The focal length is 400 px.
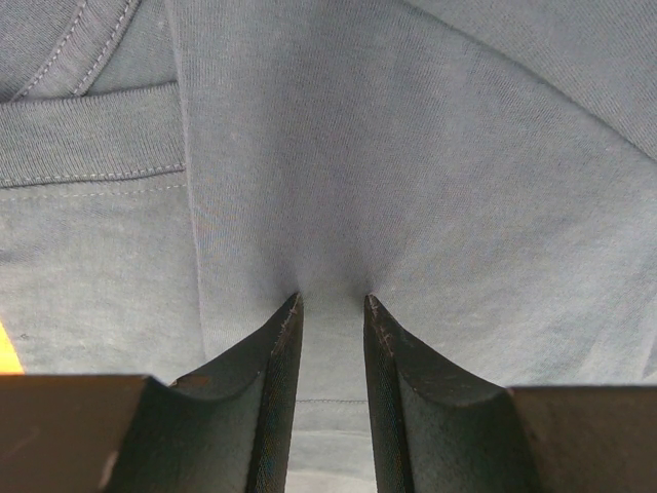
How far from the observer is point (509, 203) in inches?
5.28

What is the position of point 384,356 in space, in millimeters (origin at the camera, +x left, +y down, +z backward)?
(-11, 24, -90)

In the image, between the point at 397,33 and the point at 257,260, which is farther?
the point at 257,260

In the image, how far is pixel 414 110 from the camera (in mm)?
115

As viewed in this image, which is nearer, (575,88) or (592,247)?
(575,88)

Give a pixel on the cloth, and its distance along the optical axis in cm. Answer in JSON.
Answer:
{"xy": [411, 154], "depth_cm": 12.3}

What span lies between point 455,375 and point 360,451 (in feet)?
0.533

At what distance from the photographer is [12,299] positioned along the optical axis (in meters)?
0.145

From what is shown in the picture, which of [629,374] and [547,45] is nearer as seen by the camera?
[547,45]

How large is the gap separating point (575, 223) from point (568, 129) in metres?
0.036

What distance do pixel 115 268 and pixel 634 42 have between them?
17.4 cm

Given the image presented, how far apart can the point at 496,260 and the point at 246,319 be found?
0.320ft

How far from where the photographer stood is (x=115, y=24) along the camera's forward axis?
9.9 cm

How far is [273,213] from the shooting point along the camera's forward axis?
13.1 cm

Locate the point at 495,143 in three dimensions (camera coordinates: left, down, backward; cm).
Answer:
(-4.9, -3.2, -12.2)

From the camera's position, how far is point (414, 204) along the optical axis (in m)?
0.133

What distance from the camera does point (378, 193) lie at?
0.425 ft

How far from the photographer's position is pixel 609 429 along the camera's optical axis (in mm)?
31
